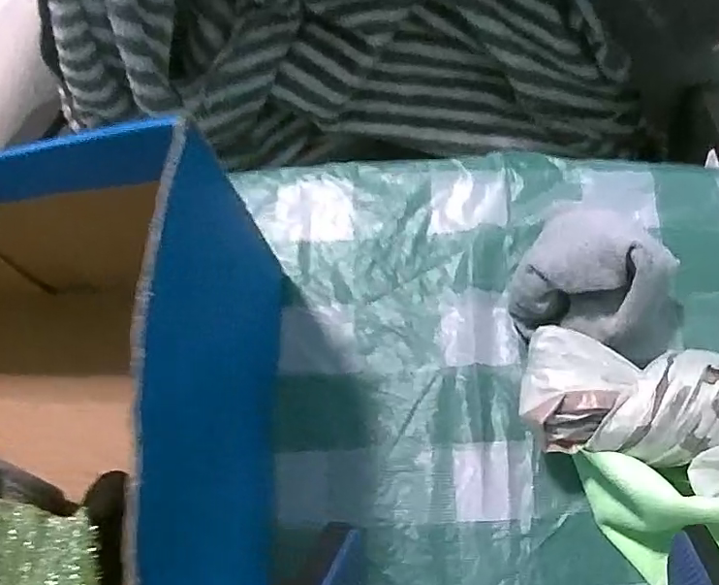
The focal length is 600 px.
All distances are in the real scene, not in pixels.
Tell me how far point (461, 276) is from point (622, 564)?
133 mm

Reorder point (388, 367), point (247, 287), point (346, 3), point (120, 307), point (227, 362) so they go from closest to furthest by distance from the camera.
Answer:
point (227, 362)
point (247, 287)
point (388, 367)
point (120, 307)
point (346, 3)

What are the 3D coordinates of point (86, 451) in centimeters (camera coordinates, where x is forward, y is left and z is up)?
(24.1, 12.6, -6.4)

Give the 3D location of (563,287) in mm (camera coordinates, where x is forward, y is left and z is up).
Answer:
(198, -70, 2)

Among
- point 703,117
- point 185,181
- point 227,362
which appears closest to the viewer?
point 185,181

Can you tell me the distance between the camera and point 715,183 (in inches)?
9.64

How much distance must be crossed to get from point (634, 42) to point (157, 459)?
38.8 cm

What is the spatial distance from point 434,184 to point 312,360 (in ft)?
0.307

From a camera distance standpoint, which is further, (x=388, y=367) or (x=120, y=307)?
(x=120, y=307)

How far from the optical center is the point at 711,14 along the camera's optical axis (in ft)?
1.045

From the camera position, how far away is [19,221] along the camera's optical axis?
200mm

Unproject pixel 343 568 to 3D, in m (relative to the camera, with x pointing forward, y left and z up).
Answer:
(0.102, 0.005, -0.050)

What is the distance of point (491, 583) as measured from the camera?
0.198 m

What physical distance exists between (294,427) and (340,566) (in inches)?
5.24

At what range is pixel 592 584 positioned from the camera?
0.628 feet

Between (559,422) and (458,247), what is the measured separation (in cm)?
9.5

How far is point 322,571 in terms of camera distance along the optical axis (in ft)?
0.320

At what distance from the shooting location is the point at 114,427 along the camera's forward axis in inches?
9.57

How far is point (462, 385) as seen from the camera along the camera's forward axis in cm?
22.8

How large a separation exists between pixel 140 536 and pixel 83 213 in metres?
0.124

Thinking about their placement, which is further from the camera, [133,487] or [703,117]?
[703,117]

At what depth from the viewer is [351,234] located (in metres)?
0.259

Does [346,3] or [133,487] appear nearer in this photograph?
[133,487]
